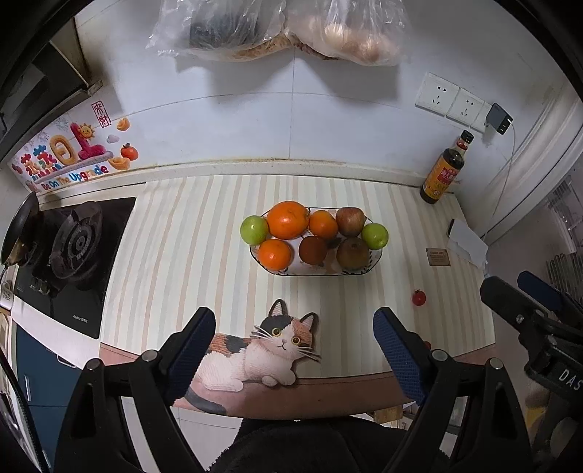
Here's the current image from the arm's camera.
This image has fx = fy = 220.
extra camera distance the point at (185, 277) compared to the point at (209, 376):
85 millimeters
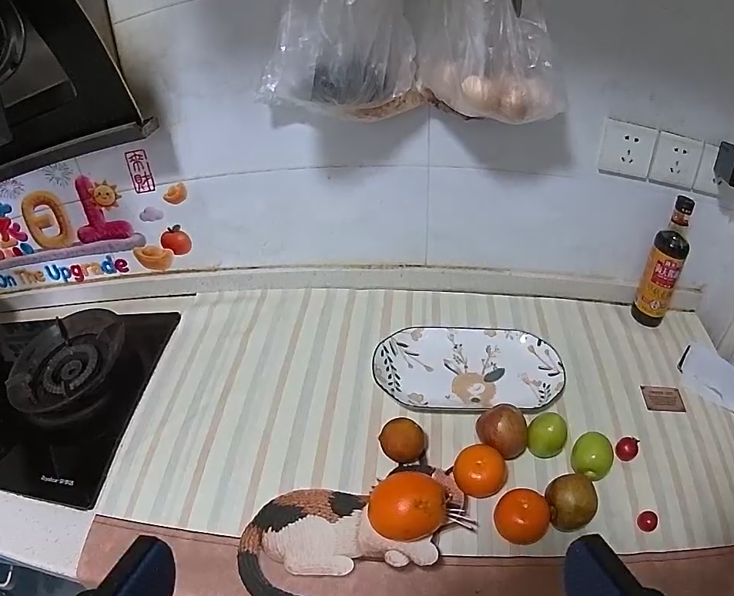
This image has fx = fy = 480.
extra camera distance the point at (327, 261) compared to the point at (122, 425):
203 millimeters
